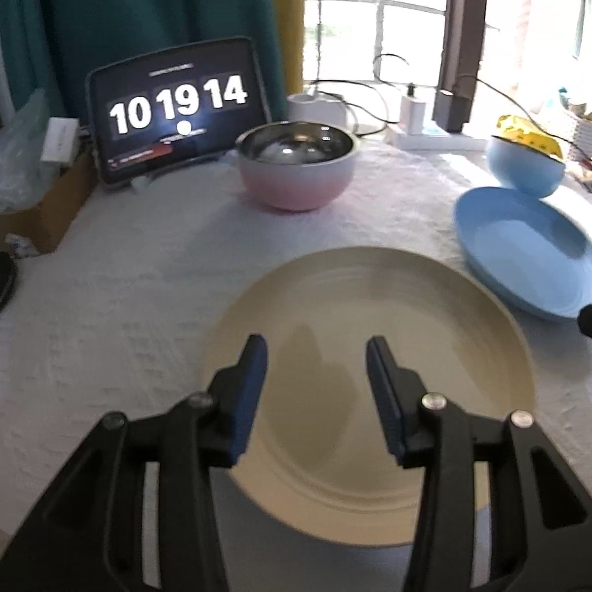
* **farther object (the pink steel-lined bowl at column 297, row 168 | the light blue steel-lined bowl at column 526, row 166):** the light blue steel-lined bowl
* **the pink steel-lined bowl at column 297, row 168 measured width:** 0.106 meters
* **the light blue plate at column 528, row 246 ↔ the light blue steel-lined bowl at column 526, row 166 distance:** 0.099 meters
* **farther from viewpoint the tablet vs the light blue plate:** the tablet
